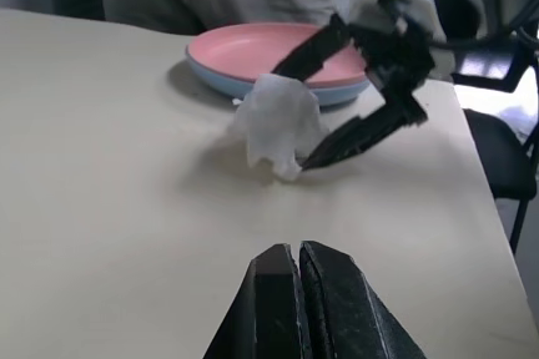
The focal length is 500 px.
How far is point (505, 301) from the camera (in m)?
0.257
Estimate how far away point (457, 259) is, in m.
0.283
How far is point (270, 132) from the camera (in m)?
0.332
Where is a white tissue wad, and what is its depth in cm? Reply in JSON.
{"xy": [278, 120], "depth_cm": 33.1}
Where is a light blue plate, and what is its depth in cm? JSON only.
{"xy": [231, 87], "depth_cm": 42.7}
